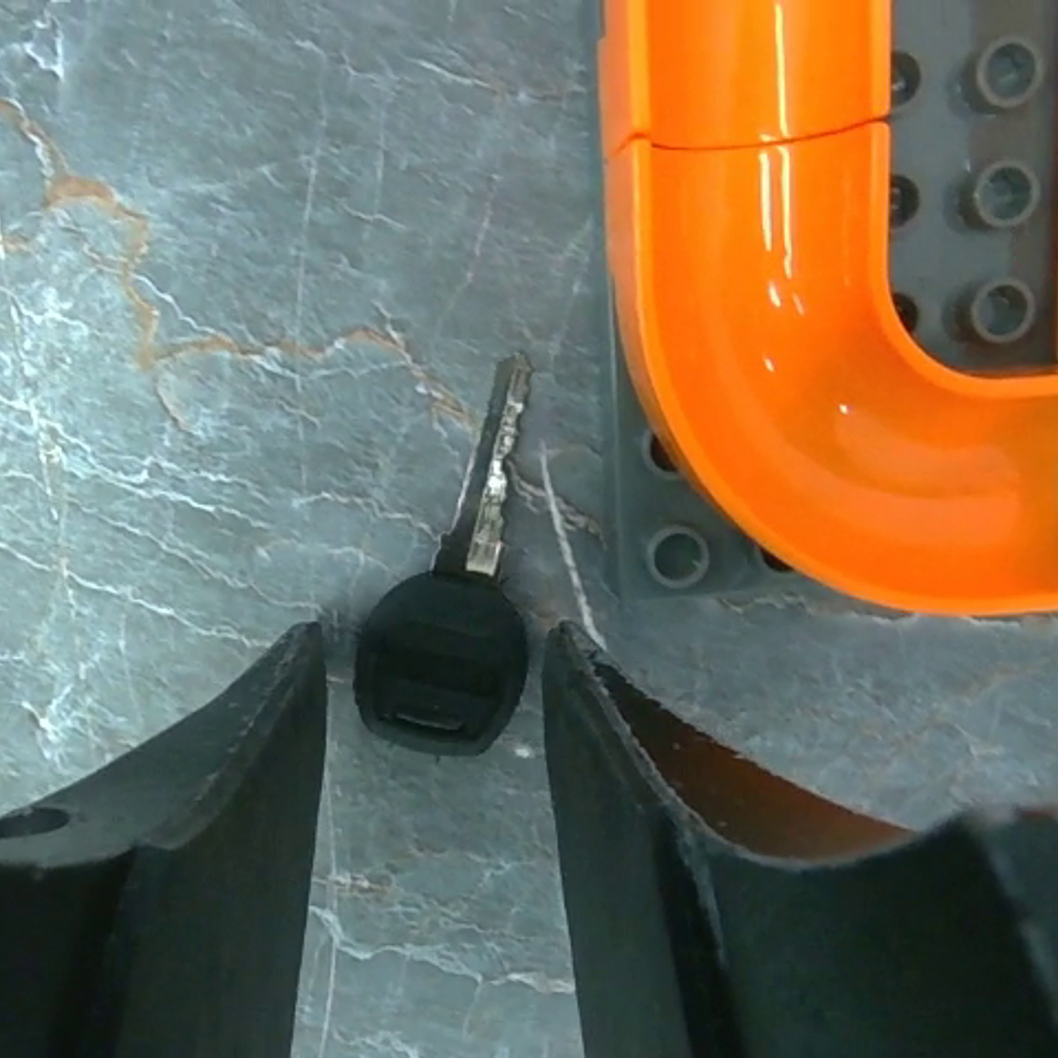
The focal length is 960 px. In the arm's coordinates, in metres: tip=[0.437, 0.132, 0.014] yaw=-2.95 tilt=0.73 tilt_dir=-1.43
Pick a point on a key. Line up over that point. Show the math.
Key: pixel (439, 666)
Going straight down, the gripper lands at: (435, 639)
Error right in the image ≈ 0.000 m
Error up in the image ≈ -0.004 m
Image right, in the arm's axes = (cos(yaw), sin(yaw)) = (cos(-2.95), sin(-2.95)) = (-0.982, -0.190)
Image up, in the arm's axes = (-sin(yaw), cos(yaw)) = (0.190, -0.982)
Move = error right × image right + error up × image up = 0.000 × (-0.982, -0.190) + (-0.004) × (0.190, -0.982) = (-0.001, 0.004) m
New position = tip + move = (0.437, 0.132) + (-0.001, 0.004) = (0.436, 0.136) m
Distance to move = √((-0.001)² + 0.004²) = 0.004 m
Lined up before moving (within 0.02 m)? 0.004 < 0.02, so yes
